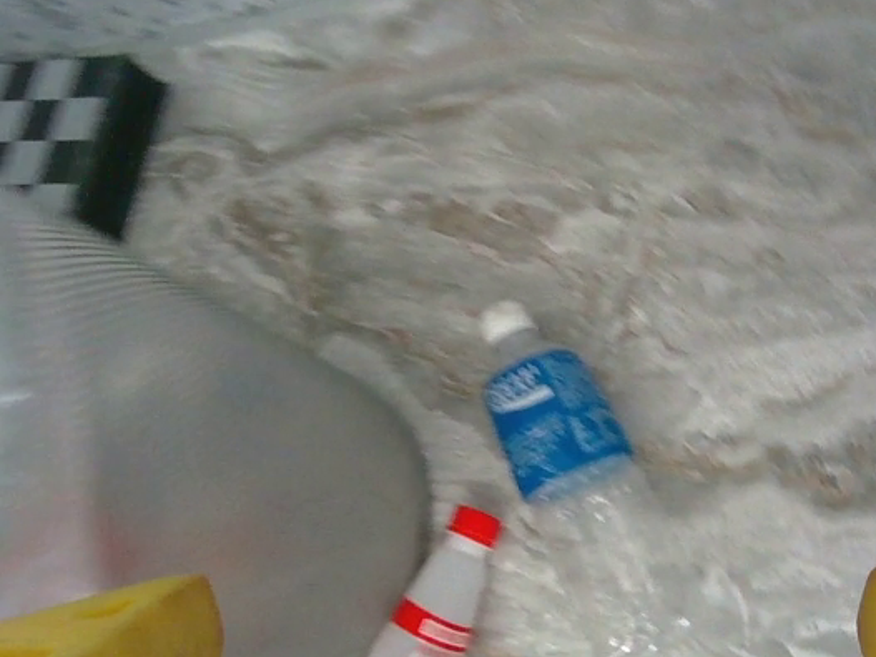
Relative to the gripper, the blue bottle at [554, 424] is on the right.
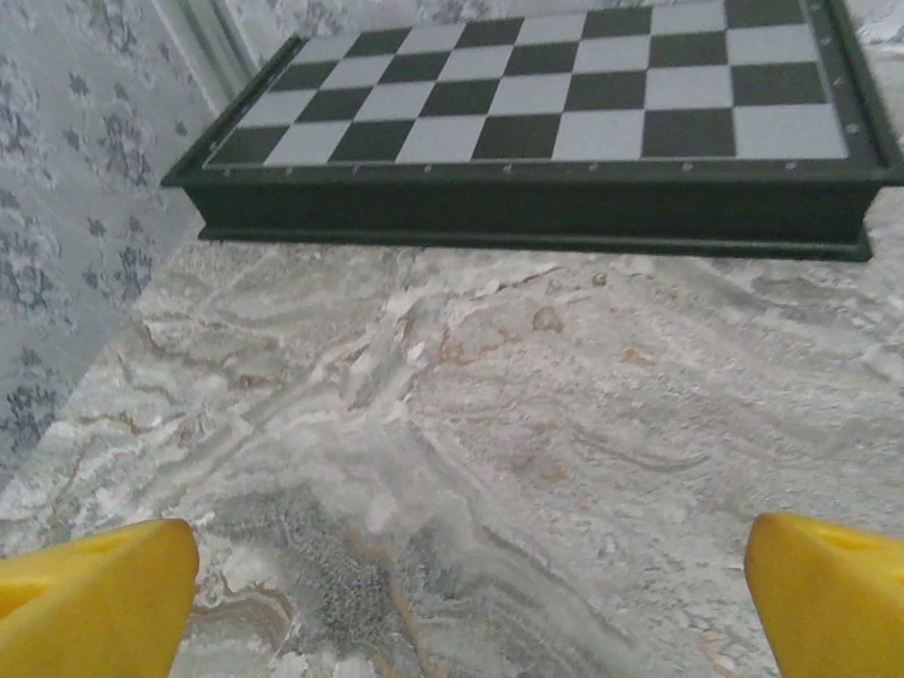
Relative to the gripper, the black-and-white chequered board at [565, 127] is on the right.
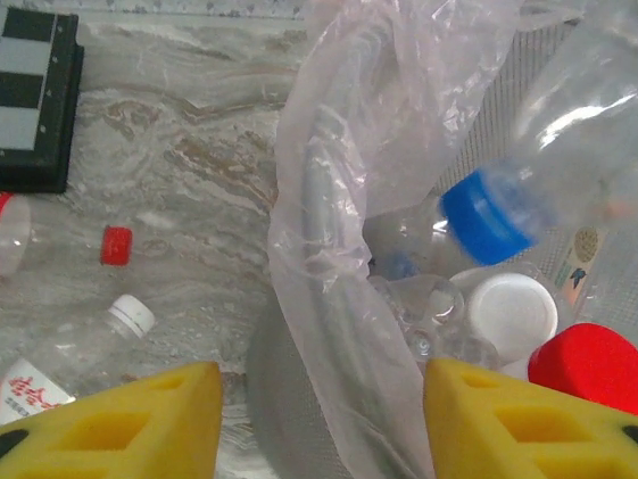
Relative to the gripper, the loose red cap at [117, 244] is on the left.
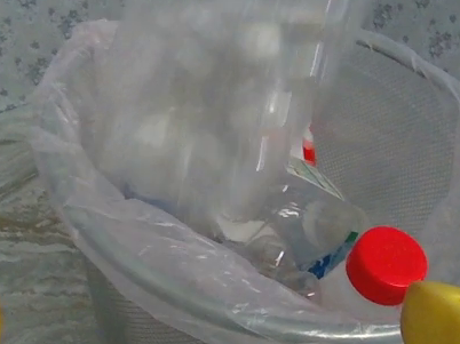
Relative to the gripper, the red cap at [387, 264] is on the right.
